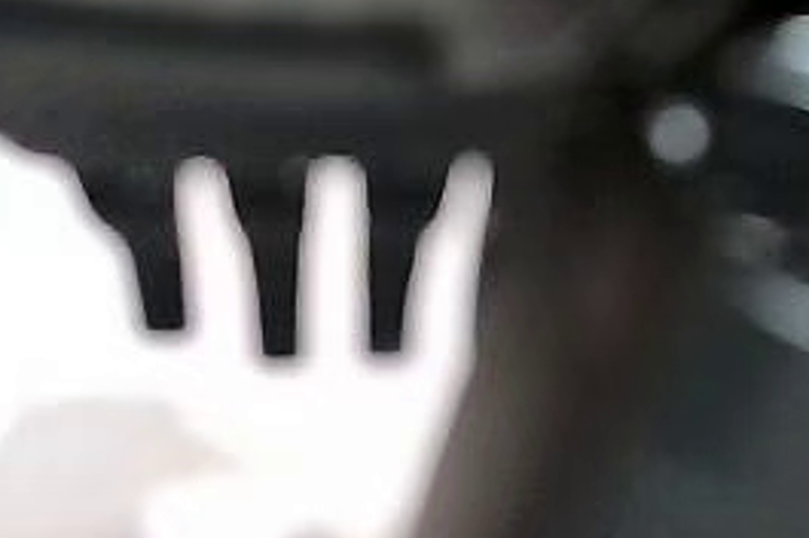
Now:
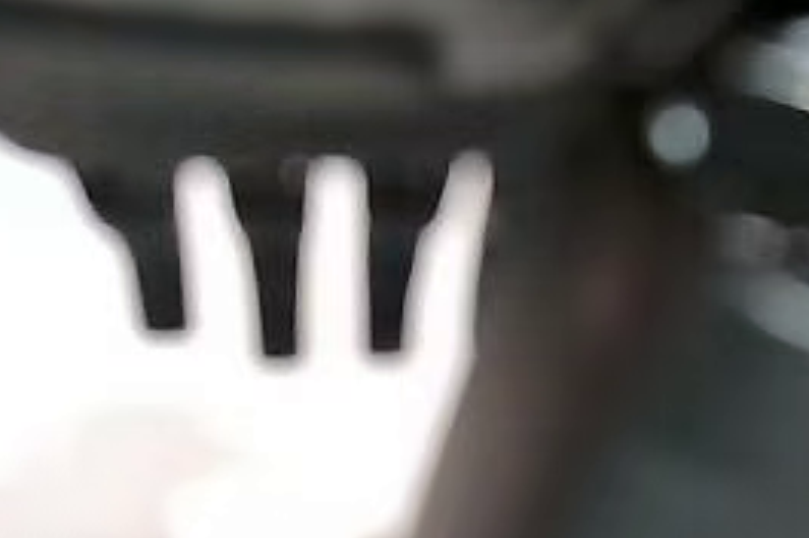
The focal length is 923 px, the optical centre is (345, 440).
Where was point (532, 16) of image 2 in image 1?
on the gripper
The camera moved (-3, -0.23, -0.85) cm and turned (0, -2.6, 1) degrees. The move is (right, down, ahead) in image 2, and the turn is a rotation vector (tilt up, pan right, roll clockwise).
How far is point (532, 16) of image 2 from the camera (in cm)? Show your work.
In image 1: it moves with the camera, so can't triangulate
Estimated depth: about 5.0 cm
